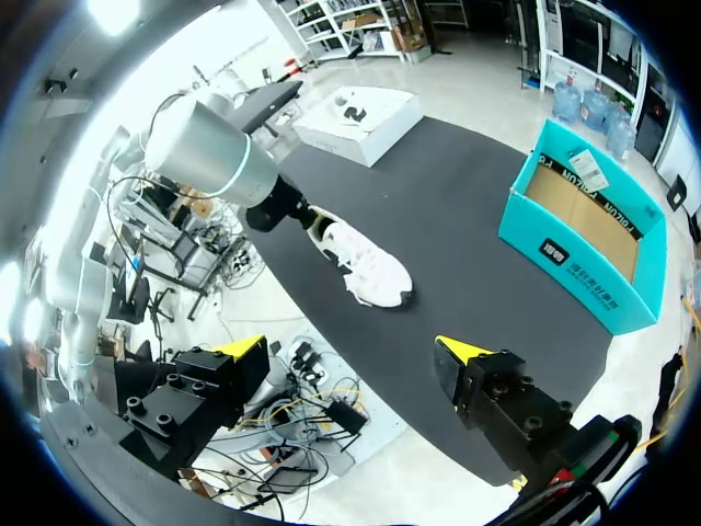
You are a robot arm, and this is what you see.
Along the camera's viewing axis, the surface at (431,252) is 47.8 centimeters out.
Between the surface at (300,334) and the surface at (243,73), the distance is 435.9 centimeters.
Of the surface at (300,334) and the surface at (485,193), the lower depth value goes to the surface at (485,193).
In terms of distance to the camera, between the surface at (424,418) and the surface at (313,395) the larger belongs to the surface at (313,395).
